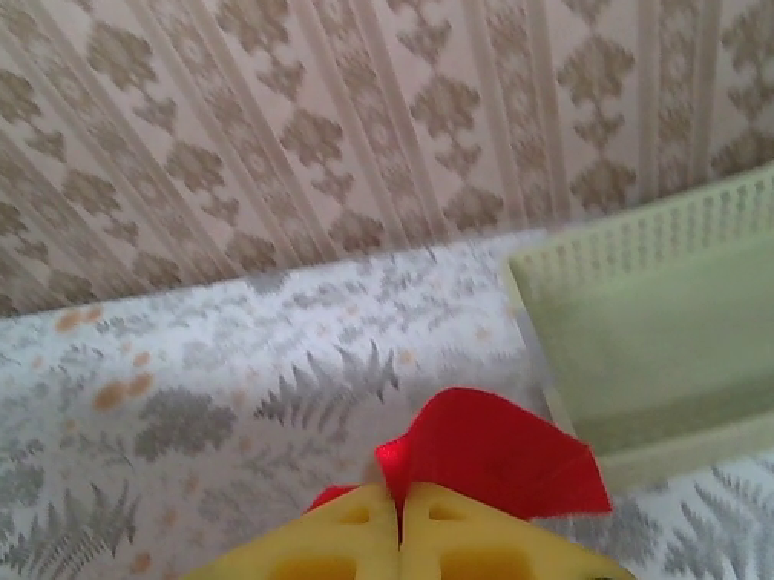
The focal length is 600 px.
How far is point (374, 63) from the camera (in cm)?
55.3
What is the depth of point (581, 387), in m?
0.519
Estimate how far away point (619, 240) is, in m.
0.534
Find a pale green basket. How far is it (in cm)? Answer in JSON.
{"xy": [698, 324], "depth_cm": 52.2}
